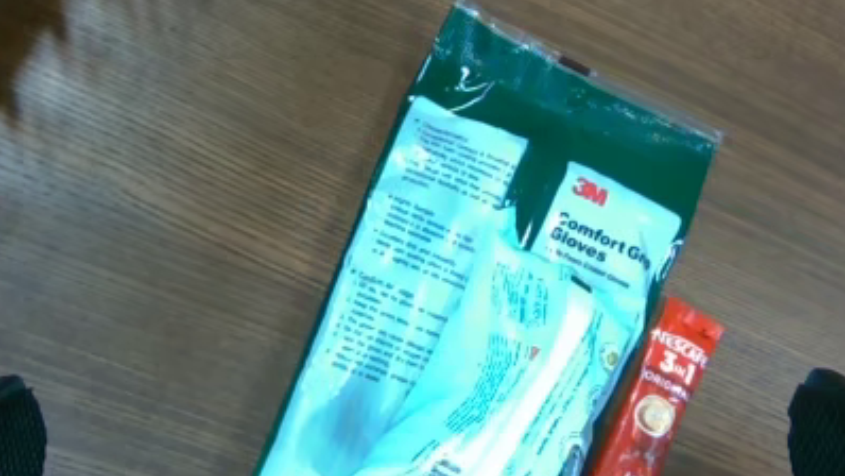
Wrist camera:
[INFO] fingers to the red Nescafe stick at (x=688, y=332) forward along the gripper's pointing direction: 17 cm
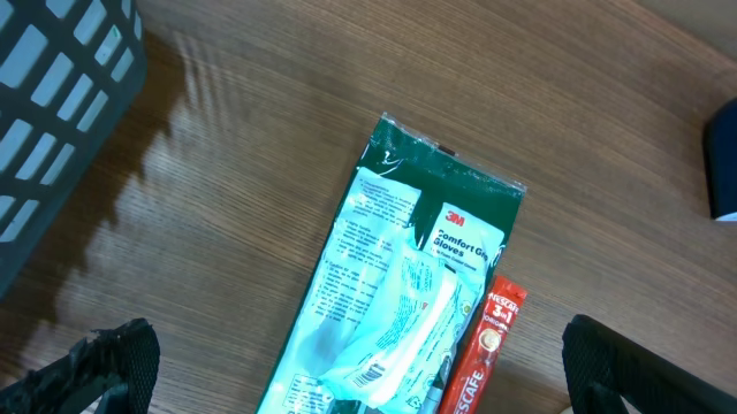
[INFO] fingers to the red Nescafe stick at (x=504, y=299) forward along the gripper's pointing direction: 17 cm
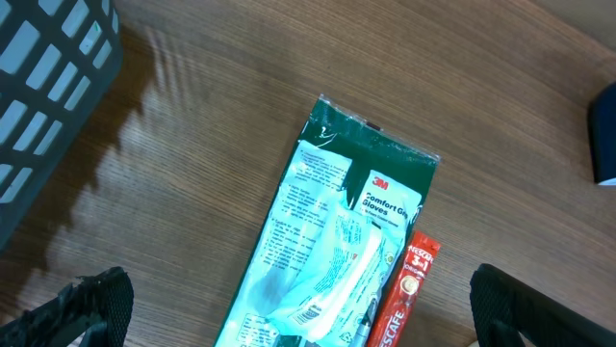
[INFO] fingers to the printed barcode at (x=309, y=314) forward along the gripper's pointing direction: 10 cm
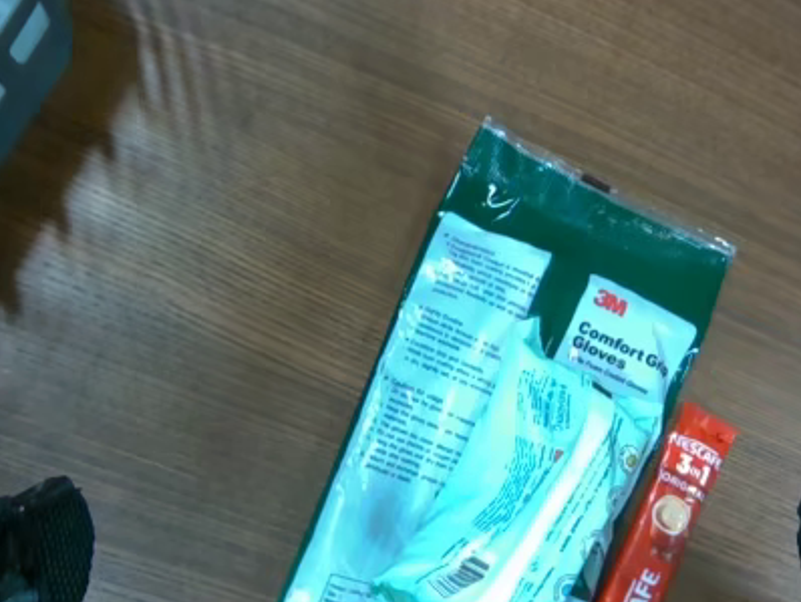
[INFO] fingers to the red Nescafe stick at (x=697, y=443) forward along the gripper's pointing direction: 17 cm
